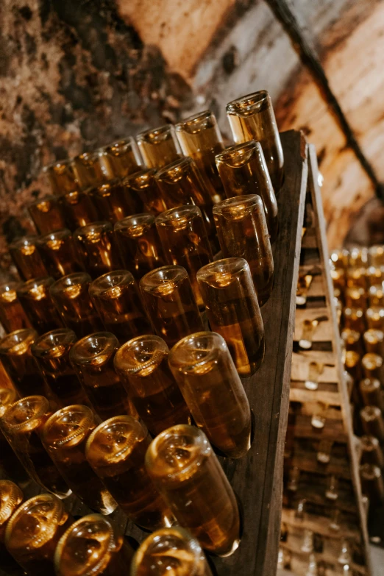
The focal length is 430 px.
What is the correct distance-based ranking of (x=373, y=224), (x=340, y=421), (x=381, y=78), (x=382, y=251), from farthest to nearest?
(x=373, y=224) > (x=381, y=78) > (x=382, y=251) > (x=340, y=421)

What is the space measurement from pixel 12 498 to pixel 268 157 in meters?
0.91

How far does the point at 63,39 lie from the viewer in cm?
197

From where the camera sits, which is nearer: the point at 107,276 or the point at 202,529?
the point at 202,529

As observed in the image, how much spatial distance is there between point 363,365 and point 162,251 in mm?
1277

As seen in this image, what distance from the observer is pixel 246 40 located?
252 centimetres

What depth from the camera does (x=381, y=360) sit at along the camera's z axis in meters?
1.91

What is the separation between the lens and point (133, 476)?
655mm

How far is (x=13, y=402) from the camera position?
936mm

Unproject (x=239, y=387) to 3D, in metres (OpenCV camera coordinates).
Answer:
(0.08, 0.16, 0.69)

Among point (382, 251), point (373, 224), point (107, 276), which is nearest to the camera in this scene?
point (107, 276)

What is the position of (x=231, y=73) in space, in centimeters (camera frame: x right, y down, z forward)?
(23, -126, 255)

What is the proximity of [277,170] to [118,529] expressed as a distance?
0.87 m

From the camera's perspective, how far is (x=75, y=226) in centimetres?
137

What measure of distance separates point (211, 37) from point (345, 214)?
6.73ft

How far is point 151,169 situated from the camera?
3.83ft

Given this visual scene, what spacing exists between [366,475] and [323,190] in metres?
2.31

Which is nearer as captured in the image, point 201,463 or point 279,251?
point 201,463

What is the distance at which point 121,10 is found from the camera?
2.11 metres

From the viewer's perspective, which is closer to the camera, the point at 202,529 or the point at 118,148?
the point at 202,529

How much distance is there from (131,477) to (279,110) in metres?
2.69

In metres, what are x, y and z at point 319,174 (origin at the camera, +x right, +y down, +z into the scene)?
(0.41, -0.36, 1.38)

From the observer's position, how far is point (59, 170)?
151 centimetres
